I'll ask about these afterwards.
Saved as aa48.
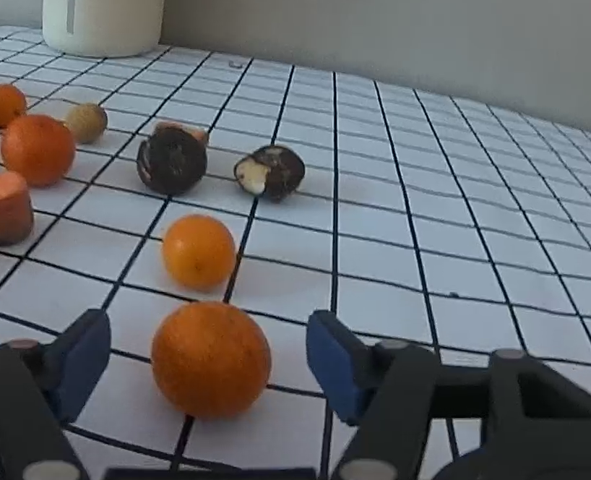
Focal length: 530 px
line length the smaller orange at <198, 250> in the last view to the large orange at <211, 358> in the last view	0.068 m
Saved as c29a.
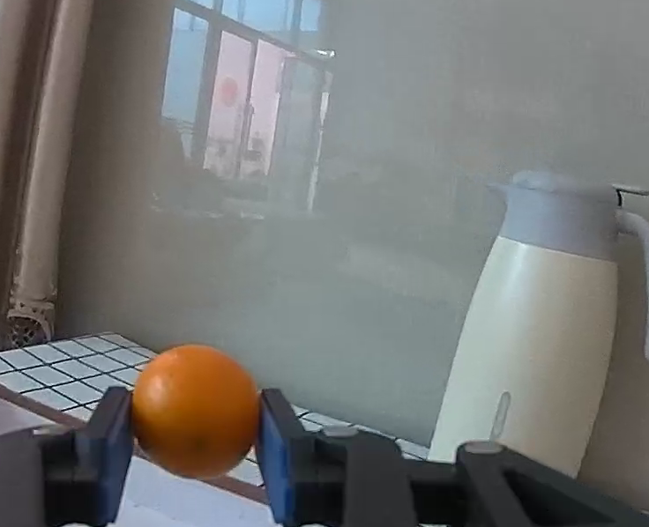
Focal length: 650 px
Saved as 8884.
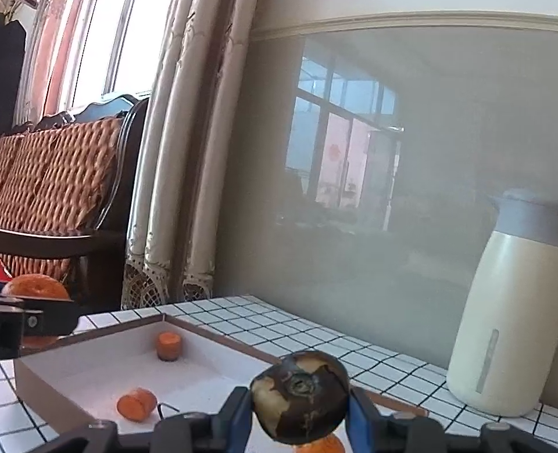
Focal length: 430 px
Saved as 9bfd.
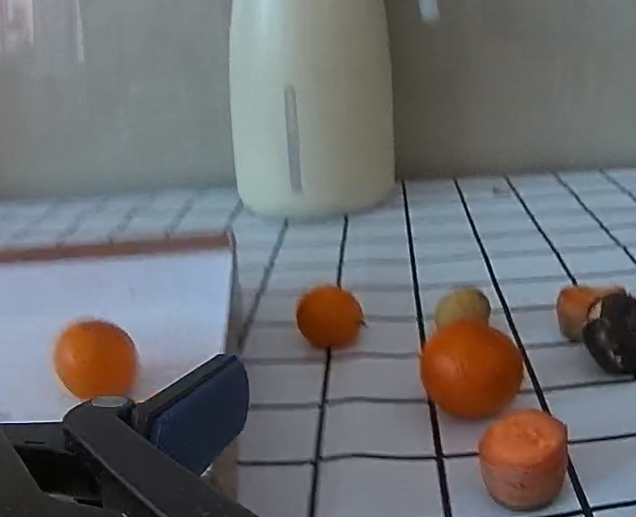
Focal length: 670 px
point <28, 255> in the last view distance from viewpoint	0.369 m
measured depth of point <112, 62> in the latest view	0.619 m
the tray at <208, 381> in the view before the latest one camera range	0.442 m
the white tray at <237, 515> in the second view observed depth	0.393 m
